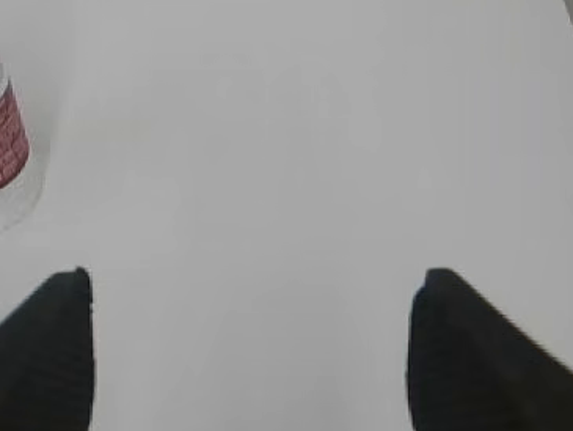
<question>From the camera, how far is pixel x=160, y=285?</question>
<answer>16.2 in</answer>
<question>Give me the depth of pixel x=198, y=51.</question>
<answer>20.6 in</answer>
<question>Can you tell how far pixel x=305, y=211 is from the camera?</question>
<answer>17.6 in</answer>
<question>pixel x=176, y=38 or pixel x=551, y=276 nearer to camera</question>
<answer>Pixel x=551, y=276</answer>
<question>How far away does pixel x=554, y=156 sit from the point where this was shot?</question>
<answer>19.1 in</answer>
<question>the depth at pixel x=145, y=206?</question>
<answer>17.4 in</answer>
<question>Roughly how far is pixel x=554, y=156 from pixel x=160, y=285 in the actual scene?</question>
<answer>10.0 in</answer>
